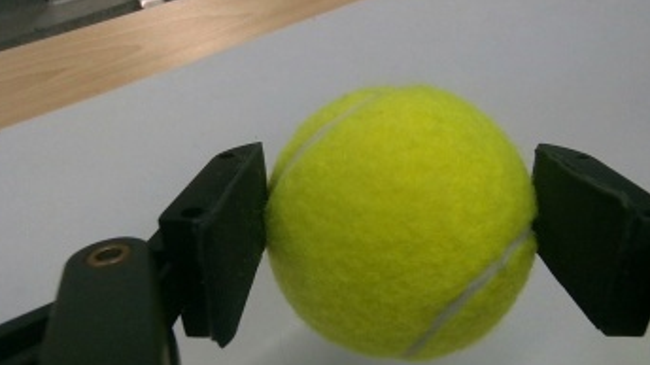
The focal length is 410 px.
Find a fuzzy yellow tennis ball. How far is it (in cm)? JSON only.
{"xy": [401, 210], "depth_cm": 8.8}
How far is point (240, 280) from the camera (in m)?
0.091
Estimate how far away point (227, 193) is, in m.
0.084
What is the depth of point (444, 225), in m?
0.088
